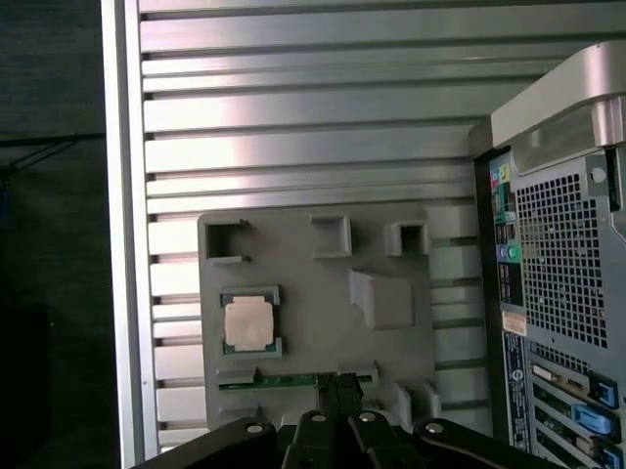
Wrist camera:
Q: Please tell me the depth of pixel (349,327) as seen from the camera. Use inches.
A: Maybe 14.5 inches.
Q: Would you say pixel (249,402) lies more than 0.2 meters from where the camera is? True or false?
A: true
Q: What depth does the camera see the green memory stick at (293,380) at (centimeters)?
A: About 35.0 centimeters.
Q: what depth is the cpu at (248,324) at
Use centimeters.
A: Close to 35.0 centimeters.
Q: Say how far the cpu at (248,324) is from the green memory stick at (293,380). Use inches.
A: Around 2.5 inches, point to point.
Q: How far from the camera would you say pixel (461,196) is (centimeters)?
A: Depth: 38.1 centimeters.
